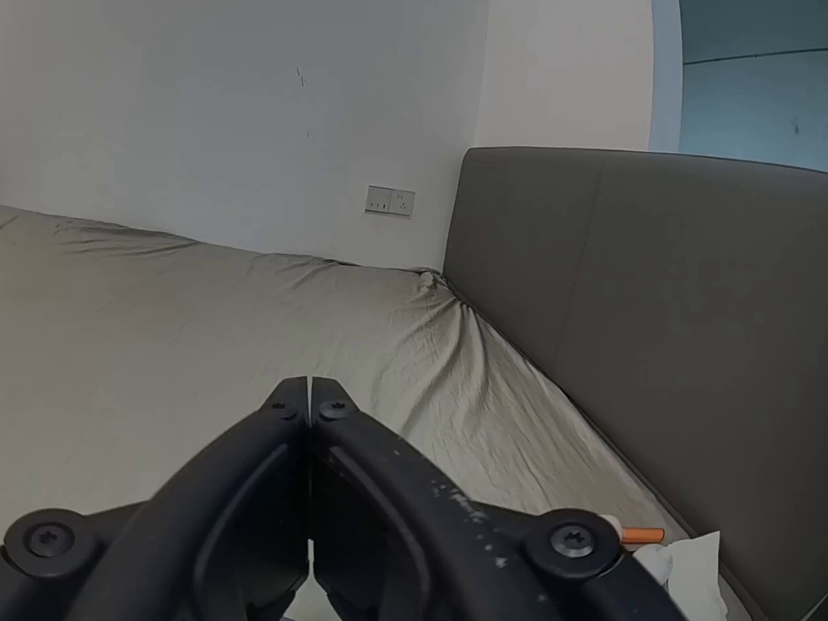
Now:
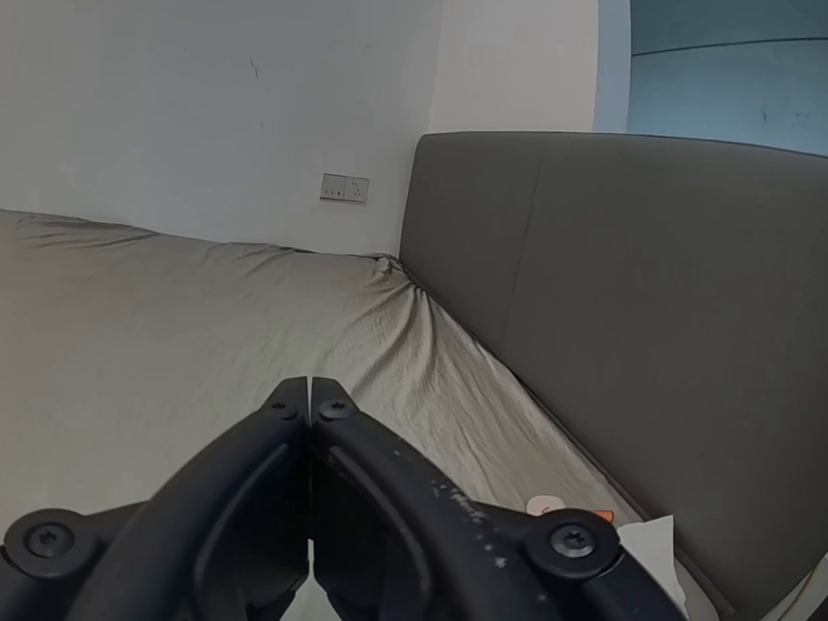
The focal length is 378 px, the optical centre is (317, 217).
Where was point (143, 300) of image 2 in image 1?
[190, 312]
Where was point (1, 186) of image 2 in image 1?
[38, 189]
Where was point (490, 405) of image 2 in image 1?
[544, 425]
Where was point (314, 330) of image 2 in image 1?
[367, 346]
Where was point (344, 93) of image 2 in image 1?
[391, 105]
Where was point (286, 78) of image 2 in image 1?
[333, 89]
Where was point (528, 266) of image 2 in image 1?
[584, 286]
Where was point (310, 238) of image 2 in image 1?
[353, 251]
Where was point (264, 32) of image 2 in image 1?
[310, 41]
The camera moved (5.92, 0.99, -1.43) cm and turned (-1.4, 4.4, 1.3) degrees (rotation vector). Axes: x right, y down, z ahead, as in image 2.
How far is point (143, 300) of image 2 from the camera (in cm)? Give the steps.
Match in image 1: (190, 312)
Lens distortion: too large to triangulate
Depth ≈ 80.3 cm
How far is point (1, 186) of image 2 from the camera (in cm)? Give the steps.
Match in image 1: (38, 189)
Lens distortion: too large to triangulate
Depth ≈ 123.1 cm
